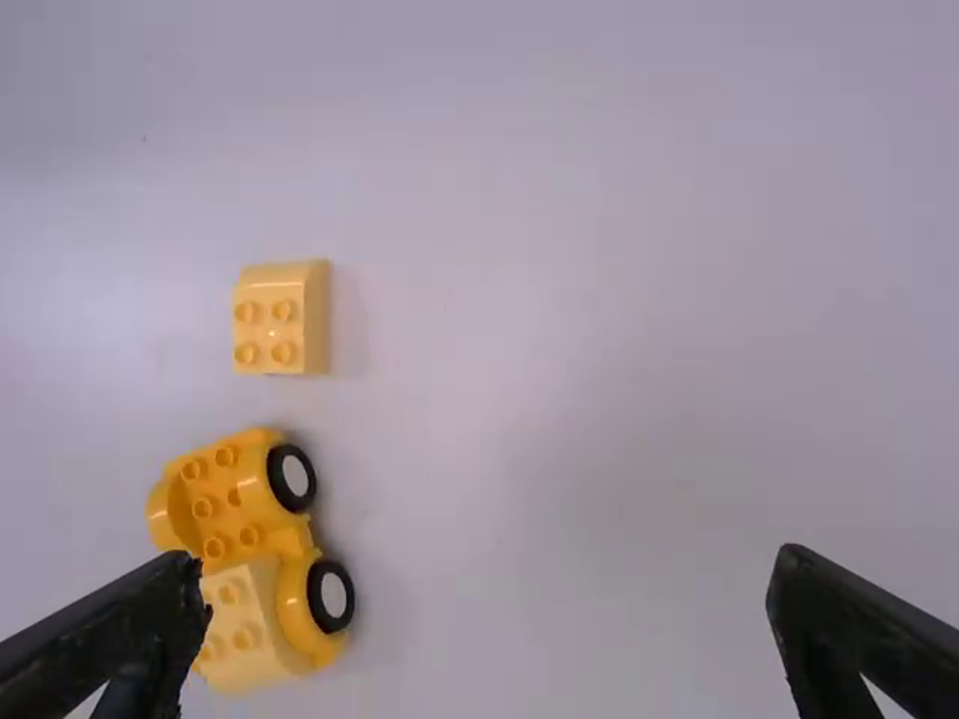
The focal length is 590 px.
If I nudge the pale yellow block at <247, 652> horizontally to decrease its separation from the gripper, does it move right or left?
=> right
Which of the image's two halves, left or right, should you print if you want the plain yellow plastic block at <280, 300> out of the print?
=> right
